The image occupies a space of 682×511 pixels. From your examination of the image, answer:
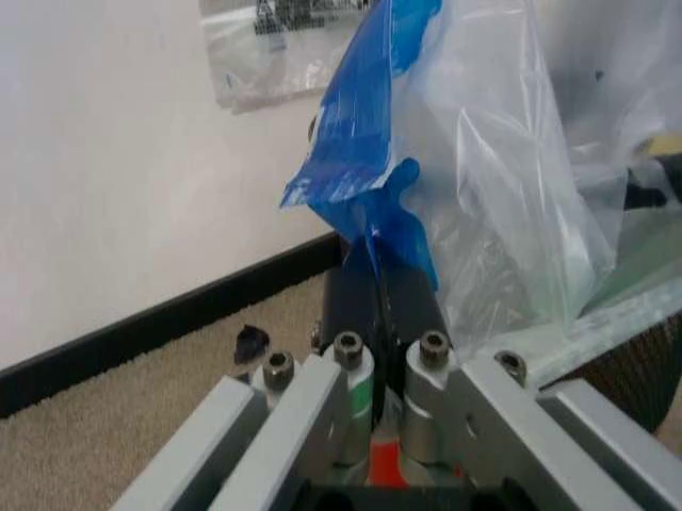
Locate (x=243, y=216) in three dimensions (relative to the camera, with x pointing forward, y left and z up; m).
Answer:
(0.504, 0.138, 0.047)

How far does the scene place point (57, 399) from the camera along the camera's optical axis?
45.3 cm

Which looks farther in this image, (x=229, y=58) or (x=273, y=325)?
(x=273, y=325)

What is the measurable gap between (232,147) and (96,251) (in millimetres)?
196

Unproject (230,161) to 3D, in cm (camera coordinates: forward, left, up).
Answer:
(47.1, 14.7, 10.1)

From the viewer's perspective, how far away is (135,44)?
1.261 ft

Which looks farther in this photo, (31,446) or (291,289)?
(291,289)

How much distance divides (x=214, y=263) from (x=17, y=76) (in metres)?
0.258

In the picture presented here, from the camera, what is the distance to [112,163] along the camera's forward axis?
0.410 meters

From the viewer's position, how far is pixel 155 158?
429 millimetres

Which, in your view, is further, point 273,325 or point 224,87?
point 273,325

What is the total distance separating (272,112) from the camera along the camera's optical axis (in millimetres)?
475

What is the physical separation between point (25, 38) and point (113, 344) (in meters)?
0.283

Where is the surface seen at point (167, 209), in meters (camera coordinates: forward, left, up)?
(0.454, 0.224, 0.050)

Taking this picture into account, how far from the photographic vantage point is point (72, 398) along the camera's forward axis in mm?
452

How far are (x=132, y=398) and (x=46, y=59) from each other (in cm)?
30.6

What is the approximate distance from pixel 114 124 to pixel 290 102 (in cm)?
21.5

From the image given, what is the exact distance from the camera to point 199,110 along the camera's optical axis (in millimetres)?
434

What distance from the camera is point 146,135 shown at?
0.417 m

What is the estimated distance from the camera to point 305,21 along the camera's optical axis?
453 millimetres

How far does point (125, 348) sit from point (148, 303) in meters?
0.056
